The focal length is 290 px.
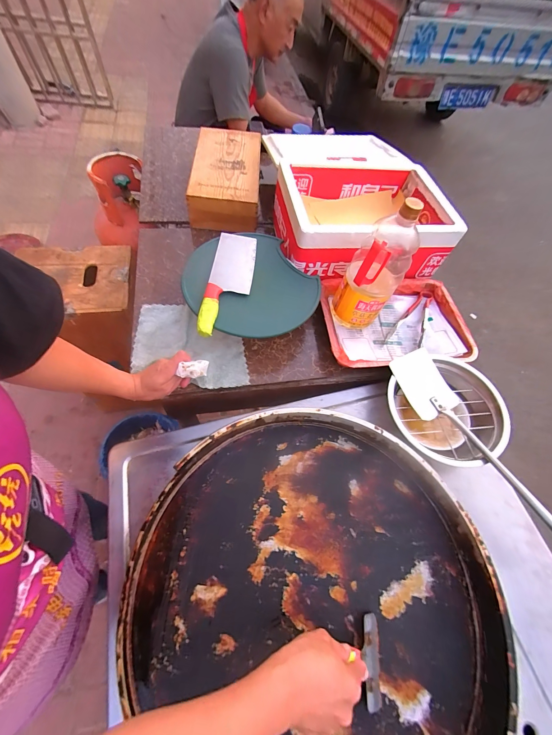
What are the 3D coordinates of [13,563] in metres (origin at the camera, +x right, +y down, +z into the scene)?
(-0.212, 0.159, 0.233)

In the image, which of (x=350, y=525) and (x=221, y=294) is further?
(x=221, y=294)

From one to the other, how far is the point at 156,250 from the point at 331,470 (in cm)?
70.4

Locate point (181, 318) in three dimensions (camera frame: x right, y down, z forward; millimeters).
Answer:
(-222, -116, 679)

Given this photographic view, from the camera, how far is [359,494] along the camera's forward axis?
508 millimetres

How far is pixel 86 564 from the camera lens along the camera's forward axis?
0.583 meters

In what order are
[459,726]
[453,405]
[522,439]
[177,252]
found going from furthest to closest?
[522,439]
[177,252]
[453,405]
[459,726]

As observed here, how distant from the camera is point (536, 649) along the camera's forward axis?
1.468 ft

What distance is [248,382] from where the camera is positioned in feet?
2.012

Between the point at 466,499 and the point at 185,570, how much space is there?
0.518m

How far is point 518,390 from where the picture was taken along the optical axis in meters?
1.758

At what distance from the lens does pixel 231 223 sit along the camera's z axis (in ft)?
2.701

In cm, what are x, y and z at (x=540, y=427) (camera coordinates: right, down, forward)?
(148.2, 33.5, 161.6)

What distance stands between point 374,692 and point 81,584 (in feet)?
1.703

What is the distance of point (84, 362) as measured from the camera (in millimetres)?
455

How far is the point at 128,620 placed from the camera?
414 mm

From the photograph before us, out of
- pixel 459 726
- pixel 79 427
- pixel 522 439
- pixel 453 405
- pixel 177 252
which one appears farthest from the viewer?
pixel 522 439

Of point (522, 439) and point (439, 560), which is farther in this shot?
point (522, 439)

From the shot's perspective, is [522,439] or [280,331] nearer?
[280,331]

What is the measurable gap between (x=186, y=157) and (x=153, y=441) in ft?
3.081

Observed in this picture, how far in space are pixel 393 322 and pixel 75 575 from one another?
2.889ft

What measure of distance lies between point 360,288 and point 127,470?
0.590m

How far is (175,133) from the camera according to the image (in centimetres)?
102.0
